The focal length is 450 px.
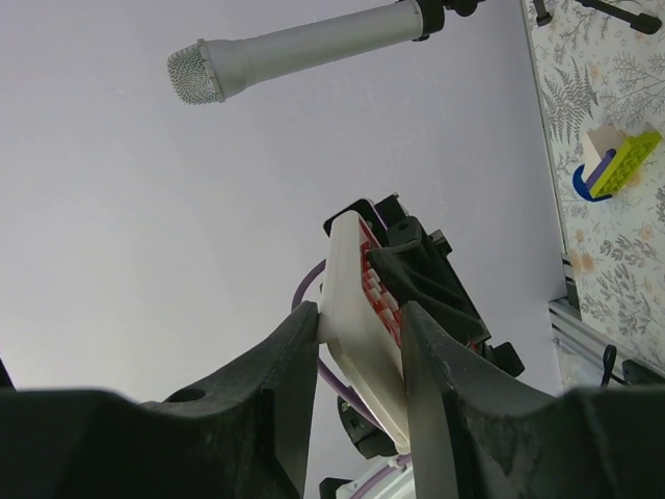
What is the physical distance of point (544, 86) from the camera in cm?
58.6

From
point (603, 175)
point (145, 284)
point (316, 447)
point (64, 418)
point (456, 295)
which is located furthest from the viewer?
point (316, 447)

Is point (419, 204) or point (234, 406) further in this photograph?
point (419, 204)

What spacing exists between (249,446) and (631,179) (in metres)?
0.531

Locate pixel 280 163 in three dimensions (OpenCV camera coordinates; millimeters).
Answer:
(-80, -133, 706)

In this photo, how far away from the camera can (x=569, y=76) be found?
523 mm

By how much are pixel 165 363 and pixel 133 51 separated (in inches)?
19.04

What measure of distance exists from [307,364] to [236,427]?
52 mm

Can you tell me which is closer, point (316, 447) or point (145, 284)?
point (145, 284)

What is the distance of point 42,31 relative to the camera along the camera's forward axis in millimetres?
655

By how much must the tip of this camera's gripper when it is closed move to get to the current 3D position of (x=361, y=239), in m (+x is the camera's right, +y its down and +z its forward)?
(0.004, -0.024, 0.056)

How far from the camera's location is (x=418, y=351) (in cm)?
10.1

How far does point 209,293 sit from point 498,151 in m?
0.521

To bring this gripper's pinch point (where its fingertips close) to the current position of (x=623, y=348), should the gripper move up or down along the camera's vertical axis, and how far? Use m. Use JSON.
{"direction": "down", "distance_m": 0.111}

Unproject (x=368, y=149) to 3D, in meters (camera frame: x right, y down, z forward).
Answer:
(0.057, -0.157, 0.706)

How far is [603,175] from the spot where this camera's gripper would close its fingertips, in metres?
0.427

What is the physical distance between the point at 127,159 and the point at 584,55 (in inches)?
24.89

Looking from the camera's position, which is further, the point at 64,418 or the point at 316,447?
the point at 316,447

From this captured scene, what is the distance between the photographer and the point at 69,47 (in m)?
0.662

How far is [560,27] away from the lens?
1.695 feet

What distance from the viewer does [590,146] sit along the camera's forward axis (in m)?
0.465

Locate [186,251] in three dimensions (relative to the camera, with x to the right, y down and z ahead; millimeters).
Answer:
(-229, 3, 726)

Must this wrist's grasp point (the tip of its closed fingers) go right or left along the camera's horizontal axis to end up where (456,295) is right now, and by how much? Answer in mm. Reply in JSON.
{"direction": "right", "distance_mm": 58}

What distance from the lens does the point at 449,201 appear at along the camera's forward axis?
0.725 meters

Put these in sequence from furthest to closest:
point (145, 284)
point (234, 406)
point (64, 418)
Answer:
1. point (145, 284)
2. point (234, 406)
3. point (64, 418)

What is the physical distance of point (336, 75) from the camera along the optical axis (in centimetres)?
68.4

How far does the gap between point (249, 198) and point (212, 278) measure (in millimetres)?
143
